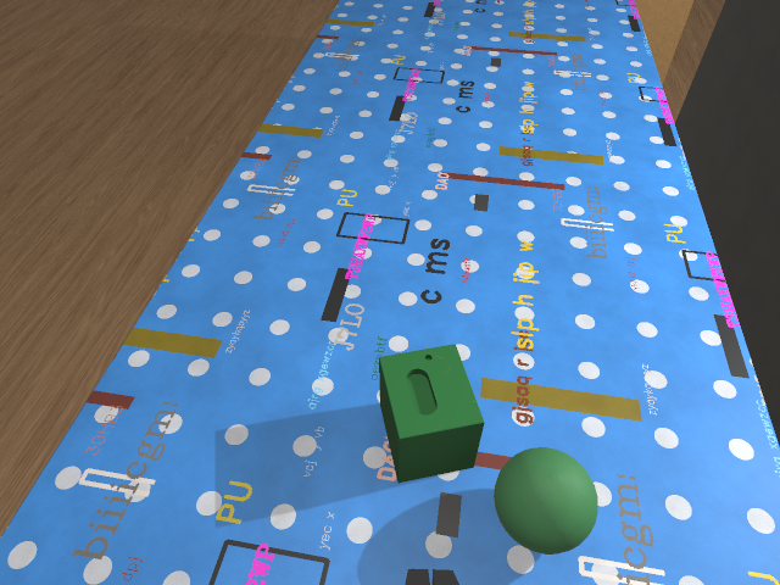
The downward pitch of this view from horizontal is 47°.
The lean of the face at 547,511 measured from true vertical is 53°.
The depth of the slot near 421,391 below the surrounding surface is 6 mm.
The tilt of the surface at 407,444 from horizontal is 90°.
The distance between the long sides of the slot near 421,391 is 16 mm.
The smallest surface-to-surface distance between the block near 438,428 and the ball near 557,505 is 22 mm.
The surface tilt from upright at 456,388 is 90°.
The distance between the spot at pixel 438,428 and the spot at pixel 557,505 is 84 mm.
